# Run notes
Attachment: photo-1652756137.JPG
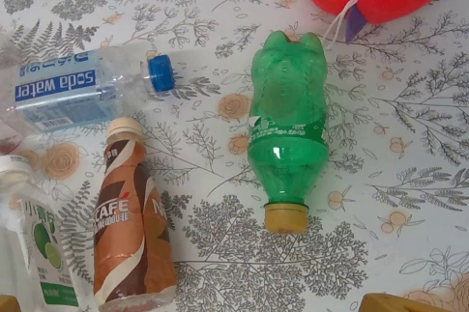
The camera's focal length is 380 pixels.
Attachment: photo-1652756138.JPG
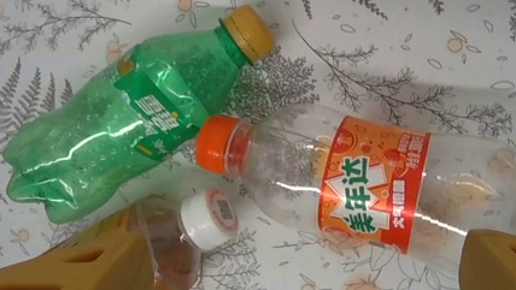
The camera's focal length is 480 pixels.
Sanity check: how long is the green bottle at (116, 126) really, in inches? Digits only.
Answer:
6.5
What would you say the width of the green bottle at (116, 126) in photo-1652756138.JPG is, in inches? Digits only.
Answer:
2.2
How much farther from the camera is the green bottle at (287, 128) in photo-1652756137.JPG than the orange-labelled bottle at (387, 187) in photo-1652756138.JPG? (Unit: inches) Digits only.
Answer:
2.8
